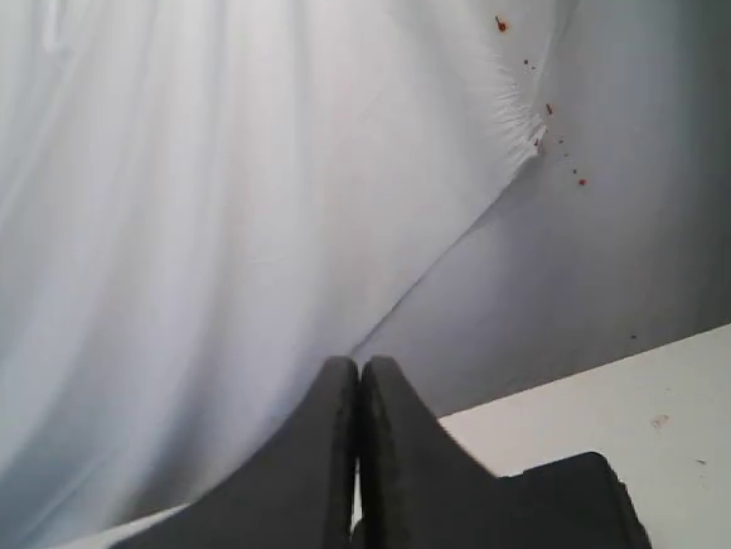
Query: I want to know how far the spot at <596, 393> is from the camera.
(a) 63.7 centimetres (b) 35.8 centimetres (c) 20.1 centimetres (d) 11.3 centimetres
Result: a
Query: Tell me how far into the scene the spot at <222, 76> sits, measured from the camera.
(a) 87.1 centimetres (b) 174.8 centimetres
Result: a
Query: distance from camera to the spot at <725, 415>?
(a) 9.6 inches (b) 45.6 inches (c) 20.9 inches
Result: c
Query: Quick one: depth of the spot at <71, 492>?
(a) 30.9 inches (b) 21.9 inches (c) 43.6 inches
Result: c
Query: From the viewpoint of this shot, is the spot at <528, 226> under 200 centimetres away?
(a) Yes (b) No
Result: a
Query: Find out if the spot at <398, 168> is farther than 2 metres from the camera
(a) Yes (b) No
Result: b
